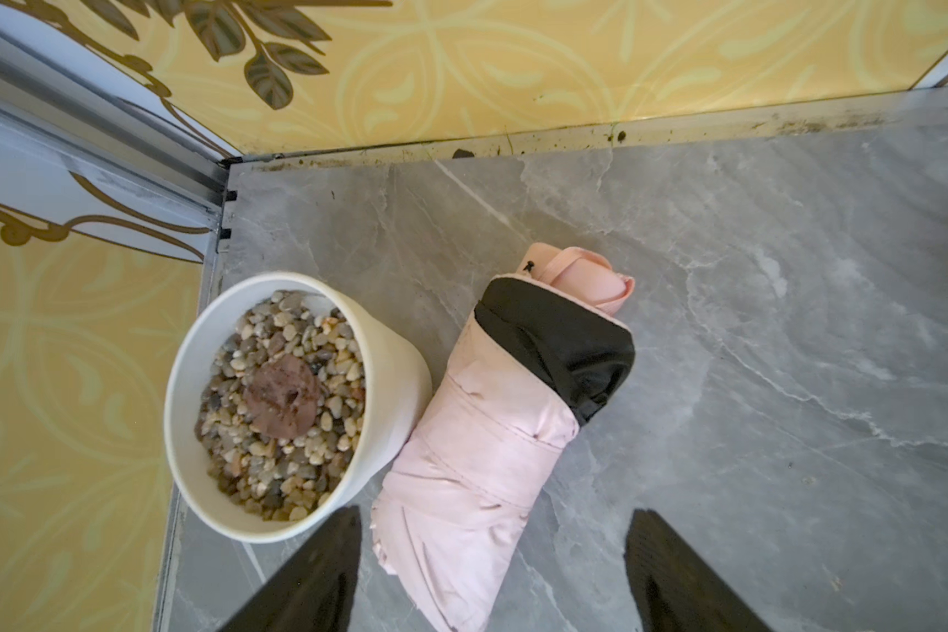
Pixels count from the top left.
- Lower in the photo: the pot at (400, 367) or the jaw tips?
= The jaw tips
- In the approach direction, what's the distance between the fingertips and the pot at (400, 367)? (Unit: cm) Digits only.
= 7
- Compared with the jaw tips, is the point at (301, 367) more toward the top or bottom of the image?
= Top
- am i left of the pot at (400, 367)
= No
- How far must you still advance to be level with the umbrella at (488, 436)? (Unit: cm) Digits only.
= 5
